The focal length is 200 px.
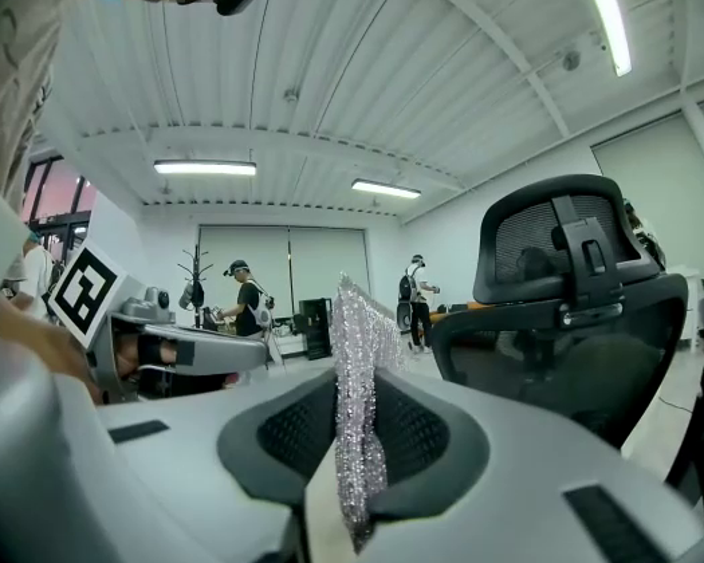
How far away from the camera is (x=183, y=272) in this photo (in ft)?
9.79

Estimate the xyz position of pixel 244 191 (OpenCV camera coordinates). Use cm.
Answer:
(-183.9, -151.4, 304.1)

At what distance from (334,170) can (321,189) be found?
606 mm

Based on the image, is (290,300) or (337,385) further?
(290,300)

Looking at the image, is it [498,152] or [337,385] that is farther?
[498,152]

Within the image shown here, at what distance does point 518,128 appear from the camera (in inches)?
66.42

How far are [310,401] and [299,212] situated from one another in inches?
168.47

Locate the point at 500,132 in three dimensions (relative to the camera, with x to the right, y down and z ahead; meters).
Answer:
(1.905, -1.910, 1.827)

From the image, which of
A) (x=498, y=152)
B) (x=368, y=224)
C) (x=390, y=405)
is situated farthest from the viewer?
(x=368, y=224)

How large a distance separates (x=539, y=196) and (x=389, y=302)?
439.4 centimetres

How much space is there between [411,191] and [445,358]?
305.4cm

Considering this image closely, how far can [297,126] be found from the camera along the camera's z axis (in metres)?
1.84

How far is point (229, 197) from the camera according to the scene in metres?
3.17

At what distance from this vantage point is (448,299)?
153.04 inches

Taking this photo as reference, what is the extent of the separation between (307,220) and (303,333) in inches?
88.35

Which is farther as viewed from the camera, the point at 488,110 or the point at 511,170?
the point at 511,170

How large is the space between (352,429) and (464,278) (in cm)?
401.7

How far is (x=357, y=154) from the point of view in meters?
2.28

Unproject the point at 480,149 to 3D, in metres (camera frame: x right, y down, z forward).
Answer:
(1.837, -1.883, 2.240)

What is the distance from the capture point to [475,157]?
243.0 centimetres

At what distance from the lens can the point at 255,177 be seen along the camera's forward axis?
271.9cm

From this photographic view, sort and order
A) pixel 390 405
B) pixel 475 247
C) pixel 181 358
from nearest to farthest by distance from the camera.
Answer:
pixel 390 405
pixel 181 358
pixel 475 247

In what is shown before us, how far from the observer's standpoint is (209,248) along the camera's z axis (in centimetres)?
340.8
